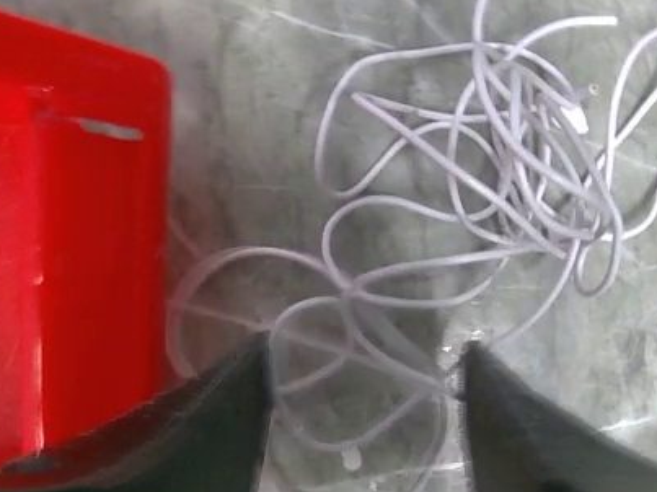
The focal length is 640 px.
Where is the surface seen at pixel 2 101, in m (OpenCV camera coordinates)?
(-0.060, -0.027, 0.126)

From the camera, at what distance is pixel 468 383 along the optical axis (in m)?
0.126

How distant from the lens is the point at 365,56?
16.2cm

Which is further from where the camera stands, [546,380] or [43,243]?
[546,380]

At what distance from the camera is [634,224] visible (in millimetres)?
166

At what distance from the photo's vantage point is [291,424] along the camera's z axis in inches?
6.52

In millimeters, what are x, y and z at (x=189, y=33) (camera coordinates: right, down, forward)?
(-33, -51, 161)

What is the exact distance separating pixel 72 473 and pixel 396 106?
0.118 m

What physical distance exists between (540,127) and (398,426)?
87mm

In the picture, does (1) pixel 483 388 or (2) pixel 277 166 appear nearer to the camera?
(1) pixel 483 388

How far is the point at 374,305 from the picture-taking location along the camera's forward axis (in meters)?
0.165

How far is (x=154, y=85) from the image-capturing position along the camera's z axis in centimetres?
12.5

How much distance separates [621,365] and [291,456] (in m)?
0.093

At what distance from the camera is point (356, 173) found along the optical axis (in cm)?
16.3

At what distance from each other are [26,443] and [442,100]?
0.134 m

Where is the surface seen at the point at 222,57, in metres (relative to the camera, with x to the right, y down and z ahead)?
(-0.025, -0.046, 0.161)

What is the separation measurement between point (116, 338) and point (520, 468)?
0.080m

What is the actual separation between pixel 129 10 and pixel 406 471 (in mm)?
135

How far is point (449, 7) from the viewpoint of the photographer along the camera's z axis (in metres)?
0.162

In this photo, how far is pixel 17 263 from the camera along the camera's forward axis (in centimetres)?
16.0

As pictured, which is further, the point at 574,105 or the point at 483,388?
the point at 574,105
